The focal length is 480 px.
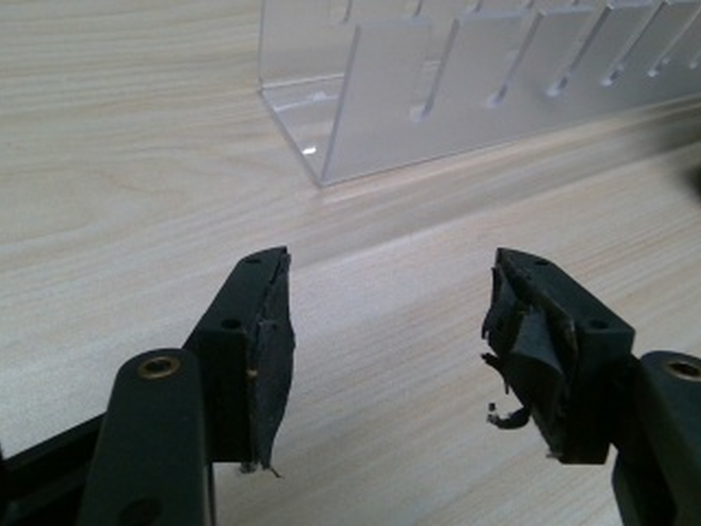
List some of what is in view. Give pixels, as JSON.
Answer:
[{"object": "clear plastic rack", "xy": [458, 75]}]

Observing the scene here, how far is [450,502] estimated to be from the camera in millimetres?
134

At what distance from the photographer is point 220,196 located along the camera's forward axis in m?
0.180

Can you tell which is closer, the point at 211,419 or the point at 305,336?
the point at 211,419

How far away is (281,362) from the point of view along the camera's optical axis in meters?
0.089

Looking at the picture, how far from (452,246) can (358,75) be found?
76 mm

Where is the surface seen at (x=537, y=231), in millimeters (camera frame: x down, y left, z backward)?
(-14, -81, -206)

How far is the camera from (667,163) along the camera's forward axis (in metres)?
0.258

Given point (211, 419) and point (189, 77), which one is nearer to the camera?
point (211, 419)

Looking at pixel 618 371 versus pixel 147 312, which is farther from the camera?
pixel 147 312

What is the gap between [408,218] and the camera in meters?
0.194

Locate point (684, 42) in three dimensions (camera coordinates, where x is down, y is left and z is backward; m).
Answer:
(-0.109, -0.166, -0.233)

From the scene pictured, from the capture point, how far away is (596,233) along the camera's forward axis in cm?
21.3

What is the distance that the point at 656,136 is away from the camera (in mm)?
272

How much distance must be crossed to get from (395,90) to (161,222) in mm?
94

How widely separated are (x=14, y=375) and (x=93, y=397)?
0.072 ft

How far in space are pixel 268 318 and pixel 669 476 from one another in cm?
6.0

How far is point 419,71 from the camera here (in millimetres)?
162
